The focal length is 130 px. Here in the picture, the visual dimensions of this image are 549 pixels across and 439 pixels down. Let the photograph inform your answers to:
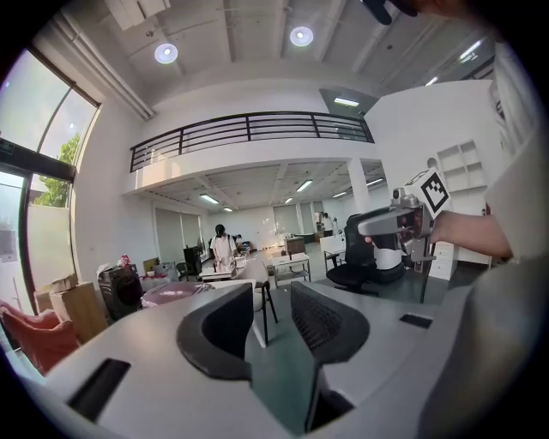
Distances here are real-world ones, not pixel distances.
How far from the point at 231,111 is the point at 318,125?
81.93 inches

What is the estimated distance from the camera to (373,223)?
0.179m

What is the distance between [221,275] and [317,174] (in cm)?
387.0

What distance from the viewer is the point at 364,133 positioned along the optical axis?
2.631m

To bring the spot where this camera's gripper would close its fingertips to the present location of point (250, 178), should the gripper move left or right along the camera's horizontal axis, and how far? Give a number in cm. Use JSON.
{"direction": "left", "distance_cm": 58.9}

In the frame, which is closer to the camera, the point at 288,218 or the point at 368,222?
the point at 368,222

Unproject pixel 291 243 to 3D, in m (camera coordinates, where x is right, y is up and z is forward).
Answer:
(0.824, -0.937, 5.103)

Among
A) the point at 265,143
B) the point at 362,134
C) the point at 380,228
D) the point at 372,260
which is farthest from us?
the point at 362,134

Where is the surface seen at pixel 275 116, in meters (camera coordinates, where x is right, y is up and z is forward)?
(0.116, 2.338, 2.458)

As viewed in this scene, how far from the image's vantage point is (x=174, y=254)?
12.887ft

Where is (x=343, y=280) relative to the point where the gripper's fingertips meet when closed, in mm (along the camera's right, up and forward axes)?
(834, -653, 1191)

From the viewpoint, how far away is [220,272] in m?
2.165

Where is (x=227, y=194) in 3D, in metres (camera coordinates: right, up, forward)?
(-1.579, 0.946, 4.595)

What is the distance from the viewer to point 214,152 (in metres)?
2.171

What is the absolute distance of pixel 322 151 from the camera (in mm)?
2349

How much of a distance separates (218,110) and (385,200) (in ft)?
21.590

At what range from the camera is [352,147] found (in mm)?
2413

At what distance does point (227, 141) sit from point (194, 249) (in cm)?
379.8

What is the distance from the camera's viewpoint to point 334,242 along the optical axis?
461.6 cm

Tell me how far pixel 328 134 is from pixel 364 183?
4.621 feet

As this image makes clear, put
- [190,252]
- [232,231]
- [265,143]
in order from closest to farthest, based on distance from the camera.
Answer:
[265,143]
[190,252]
[232,231]

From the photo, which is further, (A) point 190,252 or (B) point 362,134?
(A) point 190,252

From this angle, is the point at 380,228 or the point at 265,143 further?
the point at 265,143

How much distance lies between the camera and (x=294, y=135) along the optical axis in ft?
8.236

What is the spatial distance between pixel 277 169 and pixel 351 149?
1.808 metres

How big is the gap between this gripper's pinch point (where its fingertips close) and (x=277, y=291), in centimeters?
245.1

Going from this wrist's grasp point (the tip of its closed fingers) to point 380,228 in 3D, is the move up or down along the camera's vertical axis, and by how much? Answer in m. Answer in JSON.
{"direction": "up", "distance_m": 0.039}
